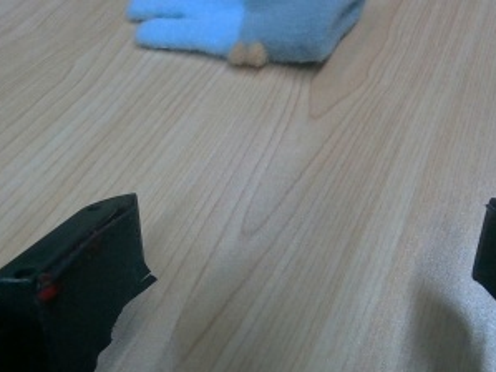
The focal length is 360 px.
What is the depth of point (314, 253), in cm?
11.7
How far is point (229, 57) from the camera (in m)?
0.17
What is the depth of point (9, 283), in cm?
5.7
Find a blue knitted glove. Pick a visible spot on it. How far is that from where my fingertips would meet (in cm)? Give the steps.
Where the fingertips would meet: pixel (306, 223), depth ~ 11.4 cm
Blue knitted glove: pixel (254, 32), depth ~ 16.5 cm
Forward = object depth - fingertip depth = 16.5 - 11.4 = 5.1 cm
Right of the fingertips ~ -1.9 cm
Down from the fingertips ~ -8.4 cm
Straight-line distance = sqrt(forward**2 + right**2 + down**2) = sqrt(5.1**2 + (-1.9)**2 + (-8.4)**2) = 10.0 cm
